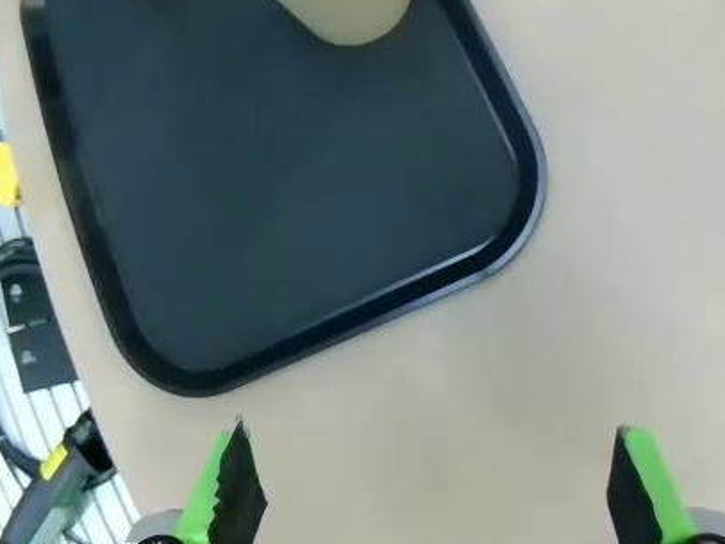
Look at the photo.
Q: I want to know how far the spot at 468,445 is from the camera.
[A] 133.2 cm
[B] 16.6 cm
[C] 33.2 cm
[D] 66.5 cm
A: [C] 33.2 cm
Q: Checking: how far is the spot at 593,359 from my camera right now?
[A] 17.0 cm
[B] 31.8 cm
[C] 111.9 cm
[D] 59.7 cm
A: [B] 31.8 cm
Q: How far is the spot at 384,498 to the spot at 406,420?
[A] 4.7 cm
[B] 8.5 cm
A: [A] 4.7 cm
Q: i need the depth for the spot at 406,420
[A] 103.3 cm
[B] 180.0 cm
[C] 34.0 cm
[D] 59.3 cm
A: [C] 34.0 cm
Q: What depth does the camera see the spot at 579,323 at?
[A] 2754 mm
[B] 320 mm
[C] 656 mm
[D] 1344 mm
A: [B] 320 mm
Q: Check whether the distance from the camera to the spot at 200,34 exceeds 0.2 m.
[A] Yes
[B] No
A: [A] Yes
